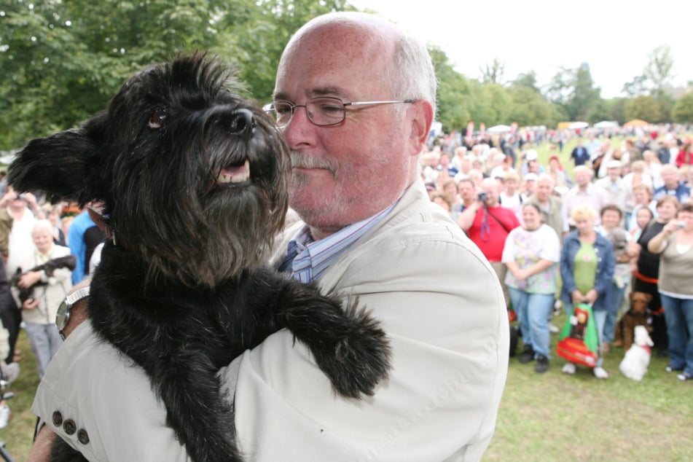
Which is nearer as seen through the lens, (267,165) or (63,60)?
(267,165)

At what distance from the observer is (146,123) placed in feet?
5.79

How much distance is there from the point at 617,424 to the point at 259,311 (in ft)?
17.7

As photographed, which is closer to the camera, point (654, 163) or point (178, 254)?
point (178, 254)

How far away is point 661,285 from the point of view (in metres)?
7.23

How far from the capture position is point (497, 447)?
540cm

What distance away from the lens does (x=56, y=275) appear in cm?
636

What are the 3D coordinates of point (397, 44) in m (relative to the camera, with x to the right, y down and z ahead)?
(0.21, -0.77, 2.20)

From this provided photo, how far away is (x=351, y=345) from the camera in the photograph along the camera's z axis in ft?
5.46

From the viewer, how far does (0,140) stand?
20.3 metres

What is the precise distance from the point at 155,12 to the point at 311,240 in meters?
13.8

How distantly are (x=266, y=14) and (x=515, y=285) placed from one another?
61.6ft

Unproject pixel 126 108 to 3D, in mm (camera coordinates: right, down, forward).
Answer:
(-729, -404, 1773)

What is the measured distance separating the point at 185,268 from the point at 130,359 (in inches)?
13.1

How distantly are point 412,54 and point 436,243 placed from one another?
3.05 feet

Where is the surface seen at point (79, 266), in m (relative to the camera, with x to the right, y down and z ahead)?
(-3.41, 0.45, 6.84)

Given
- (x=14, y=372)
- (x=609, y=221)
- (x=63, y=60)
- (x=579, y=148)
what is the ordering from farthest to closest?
(x=579, y=148)
(x=63, y=60)
(x=609, y=221)
(x=14, y=372)

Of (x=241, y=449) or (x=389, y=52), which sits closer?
(x=241, y=449)

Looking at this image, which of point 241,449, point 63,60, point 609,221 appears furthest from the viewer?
point 63,60

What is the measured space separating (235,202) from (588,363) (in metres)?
6.35

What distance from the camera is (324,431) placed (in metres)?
1.43

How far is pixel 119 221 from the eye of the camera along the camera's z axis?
1.78 metres

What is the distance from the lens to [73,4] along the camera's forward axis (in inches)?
556
